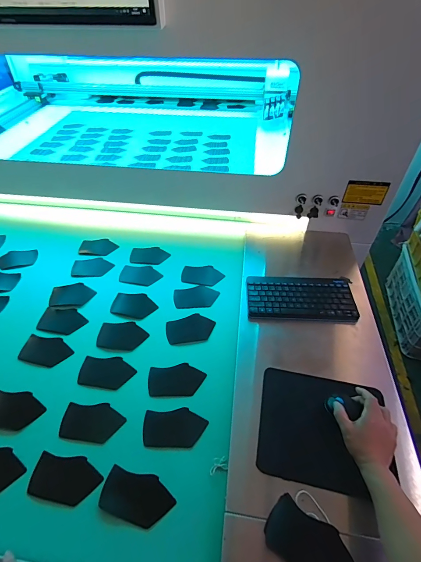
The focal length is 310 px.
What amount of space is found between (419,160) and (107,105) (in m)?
2.236

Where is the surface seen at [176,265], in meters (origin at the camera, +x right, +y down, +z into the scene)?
(-0.110, -0.051, 0.993)

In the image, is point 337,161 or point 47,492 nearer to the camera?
point 47,492

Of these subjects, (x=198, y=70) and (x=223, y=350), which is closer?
(x=223, y=350)

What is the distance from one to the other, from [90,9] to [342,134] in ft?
2.375

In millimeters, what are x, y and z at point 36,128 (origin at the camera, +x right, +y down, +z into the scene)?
(-1087, -954, 1853)

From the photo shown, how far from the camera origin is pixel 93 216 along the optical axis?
3.916ft

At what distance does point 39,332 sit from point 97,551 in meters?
0.502

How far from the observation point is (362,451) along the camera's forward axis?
1.839 feet

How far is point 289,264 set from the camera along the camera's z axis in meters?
1.071

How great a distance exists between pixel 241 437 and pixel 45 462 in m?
0.386

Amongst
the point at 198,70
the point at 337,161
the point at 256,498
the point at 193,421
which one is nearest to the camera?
the point at 256,498

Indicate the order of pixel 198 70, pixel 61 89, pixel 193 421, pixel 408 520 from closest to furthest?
pixel 408 520 < pixel 193 421 < pixel 198 70 < pixel 61 89

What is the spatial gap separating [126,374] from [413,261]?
1.676 metres

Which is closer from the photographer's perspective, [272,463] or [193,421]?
[272,463]

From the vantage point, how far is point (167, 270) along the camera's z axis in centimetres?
97.6

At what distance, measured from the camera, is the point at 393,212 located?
7.995ft

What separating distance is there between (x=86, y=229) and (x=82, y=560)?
92.7cm

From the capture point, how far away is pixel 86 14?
27.62 inches

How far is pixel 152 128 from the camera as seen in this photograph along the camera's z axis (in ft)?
6.273

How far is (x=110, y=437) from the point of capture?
639 millimetres

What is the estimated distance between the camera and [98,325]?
822 millimetres

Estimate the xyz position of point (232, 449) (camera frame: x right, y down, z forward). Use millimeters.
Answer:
(42, 322, 605)
